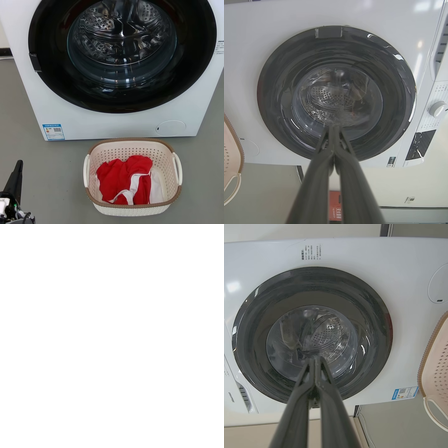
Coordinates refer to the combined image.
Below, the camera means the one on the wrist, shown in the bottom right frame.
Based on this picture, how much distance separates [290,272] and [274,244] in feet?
0.234

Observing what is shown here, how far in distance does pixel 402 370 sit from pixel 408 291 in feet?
0.976

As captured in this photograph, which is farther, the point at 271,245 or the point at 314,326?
the point at 314,326

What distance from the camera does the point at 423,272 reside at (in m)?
0.425

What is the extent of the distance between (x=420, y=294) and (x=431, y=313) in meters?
0.078

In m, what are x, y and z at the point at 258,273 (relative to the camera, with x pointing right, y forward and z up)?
(-0.190, 0.352, 0.153)

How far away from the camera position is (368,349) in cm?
50.5

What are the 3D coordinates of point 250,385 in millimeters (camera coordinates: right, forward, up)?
(-315, 524, -185)

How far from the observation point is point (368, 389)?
62.2 centimetres

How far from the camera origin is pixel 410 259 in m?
0.404

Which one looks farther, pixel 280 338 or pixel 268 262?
pixel 280 338

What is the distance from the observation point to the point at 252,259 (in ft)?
1.098

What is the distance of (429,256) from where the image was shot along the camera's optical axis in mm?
408

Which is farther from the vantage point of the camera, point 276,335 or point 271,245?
point 276,335

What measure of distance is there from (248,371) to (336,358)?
0.297 meters

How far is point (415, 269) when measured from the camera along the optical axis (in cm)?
41.8

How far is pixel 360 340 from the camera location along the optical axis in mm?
496

